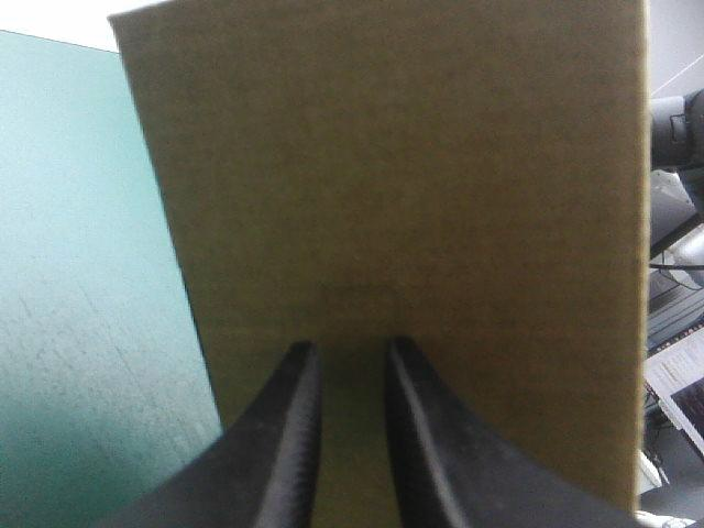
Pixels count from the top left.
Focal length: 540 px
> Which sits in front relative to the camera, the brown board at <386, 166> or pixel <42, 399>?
The brown board at <386, 166>.
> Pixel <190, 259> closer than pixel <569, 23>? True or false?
False.
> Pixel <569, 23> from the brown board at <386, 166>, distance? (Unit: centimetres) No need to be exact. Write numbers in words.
Four centimetres.
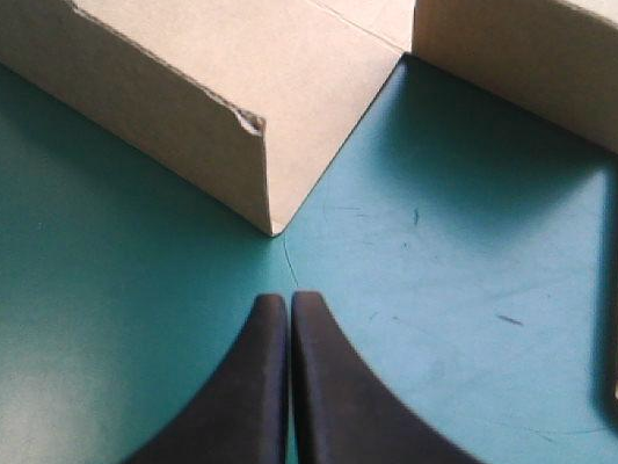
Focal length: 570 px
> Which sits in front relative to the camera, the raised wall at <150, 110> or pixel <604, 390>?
The raised wall at <150, 110>.
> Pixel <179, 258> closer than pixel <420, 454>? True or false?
False.
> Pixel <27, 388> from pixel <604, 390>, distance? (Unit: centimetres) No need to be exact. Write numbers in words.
Twenty-one centimetres.
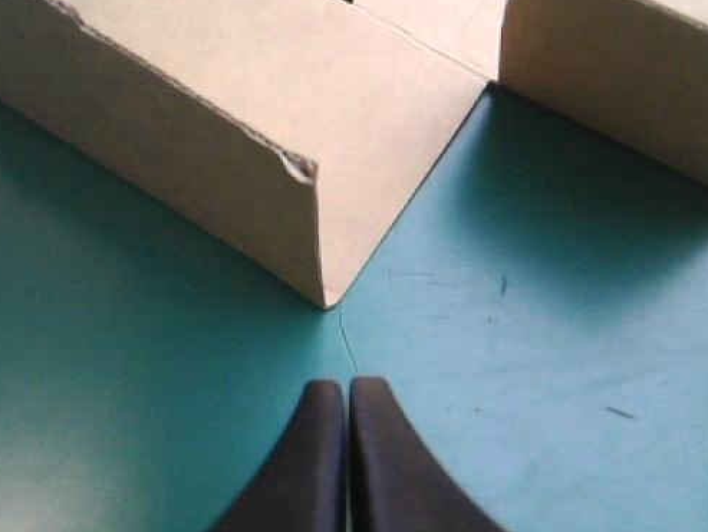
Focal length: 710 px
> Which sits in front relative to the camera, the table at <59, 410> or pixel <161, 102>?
Pixel <161, 102>.
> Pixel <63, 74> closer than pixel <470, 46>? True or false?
True.
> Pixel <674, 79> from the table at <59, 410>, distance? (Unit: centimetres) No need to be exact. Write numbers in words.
Twenty centimetres.
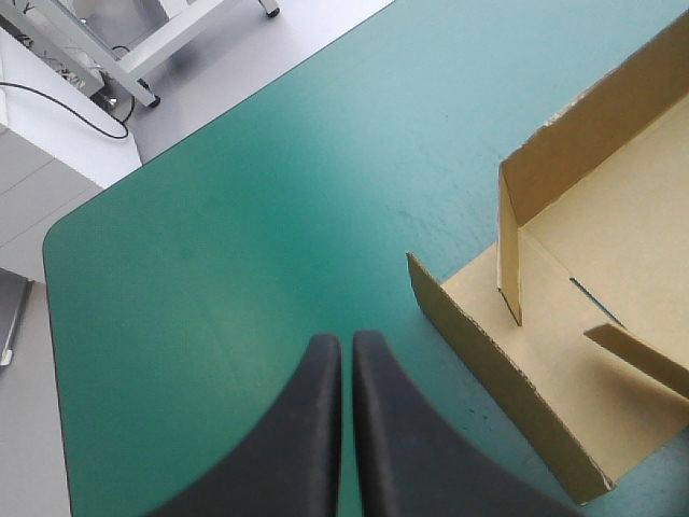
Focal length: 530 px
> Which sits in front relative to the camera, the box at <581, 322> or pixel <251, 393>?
The box at <581, 322>.
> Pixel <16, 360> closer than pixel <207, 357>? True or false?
False.
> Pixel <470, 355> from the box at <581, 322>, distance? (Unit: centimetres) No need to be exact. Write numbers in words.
Nine centimetres.
